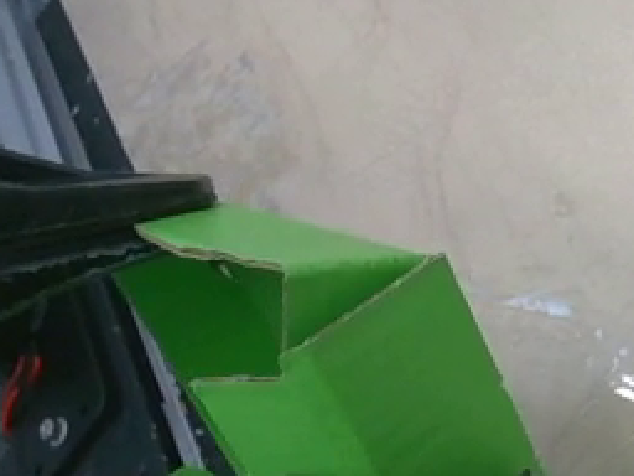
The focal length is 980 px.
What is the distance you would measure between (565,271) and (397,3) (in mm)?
150

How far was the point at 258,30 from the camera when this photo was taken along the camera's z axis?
1.496ft

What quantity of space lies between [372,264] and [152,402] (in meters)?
0.296

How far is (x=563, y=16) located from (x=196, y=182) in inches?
6.24

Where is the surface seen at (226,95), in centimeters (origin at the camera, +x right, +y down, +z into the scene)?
(-3.9, -6.3, 45.7)

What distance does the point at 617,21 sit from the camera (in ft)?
0.990

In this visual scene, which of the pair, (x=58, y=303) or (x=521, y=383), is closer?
(x=521, y=383)

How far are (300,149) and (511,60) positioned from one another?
0.339 feet

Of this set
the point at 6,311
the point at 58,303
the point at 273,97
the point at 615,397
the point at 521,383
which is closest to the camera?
the point at 6,311

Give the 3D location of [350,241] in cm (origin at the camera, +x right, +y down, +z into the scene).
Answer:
(0.5, 0.1, 15.3)

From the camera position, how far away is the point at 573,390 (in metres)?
0.264

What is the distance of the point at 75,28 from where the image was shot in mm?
612

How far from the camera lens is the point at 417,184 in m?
0.342

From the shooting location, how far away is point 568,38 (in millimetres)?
315

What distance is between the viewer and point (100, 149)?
21.17 inches

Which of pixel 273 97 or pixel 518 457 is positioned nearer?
pixel 518 457

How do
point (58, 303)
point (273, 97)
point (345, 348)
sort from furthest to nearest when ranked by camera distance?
point (58, 303), point (273, 97), point (345, 348)

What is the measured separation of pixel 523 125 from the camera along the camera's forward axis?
0.315m

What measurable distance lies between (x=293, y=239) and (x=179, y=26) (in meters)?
0.374

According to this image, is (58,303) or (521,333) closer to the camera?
(521,333)

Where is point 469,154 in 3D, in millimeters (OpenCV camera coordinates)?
(51, -27, 329)

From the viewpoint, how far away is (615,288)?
0.876 ft

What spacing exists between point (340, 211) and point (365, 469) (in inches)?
9.31
